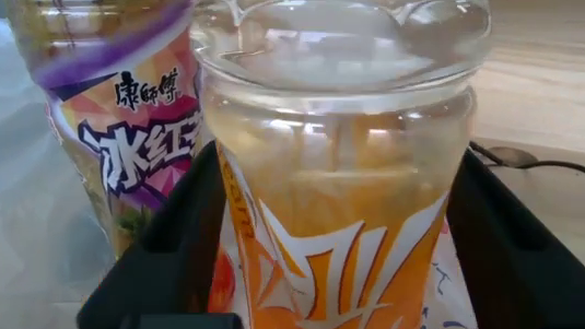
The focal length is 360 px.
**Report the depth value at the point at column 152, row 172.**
145 mm

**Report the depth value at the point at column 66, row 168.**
223 mm

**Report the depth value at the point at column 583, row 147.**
364 mm

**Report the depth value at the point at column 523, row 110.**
373 mm

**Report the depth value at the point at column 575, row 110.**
353 mm

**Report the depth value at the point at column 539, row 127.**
374 mm

